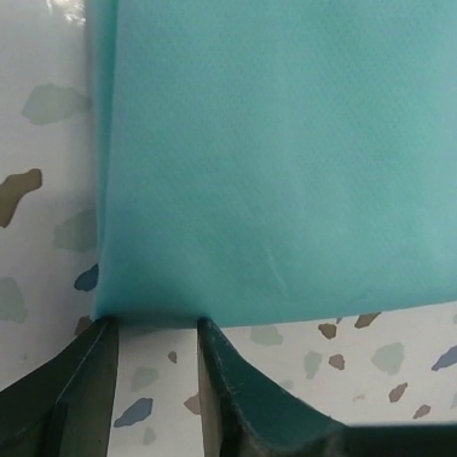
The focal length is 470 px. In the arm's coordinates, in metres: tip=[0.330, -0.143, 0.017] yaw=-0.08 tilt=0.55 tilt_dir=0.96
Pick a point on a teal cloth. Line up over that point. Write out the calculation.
Teal cloth: at (328, 132)
Going straight down, the gripper lands at: (149, 316)
Offset right in the picture: about 0.059 m
Offset up in the picture: about 0.058 m
Picture right, in the arm's axes = (cos(yaw), sin(yaw)) = (cos(-0.08), sin(-0.08)) = (0.997, -0.080)
Picture up, in the arm's axes = (-sin(yaw), cos(yaw)) = (0.080, 0.997)
Move = offset right * picture right + offset up * picture up = 0.059 * (0.997, -0.080) + 0.058 * (0.080, 0.997) = (0.063, 0.053) m
Goal = tip + move = (0.330, -0.143) + (0.063, 0.053) = (0.393, -0.090) m
Distance to move = sqrt(0.063^2 + 0.053^2) = 0.082 m
Already lined up (within 0.02 m)? 0.082 >= 0.02, so no
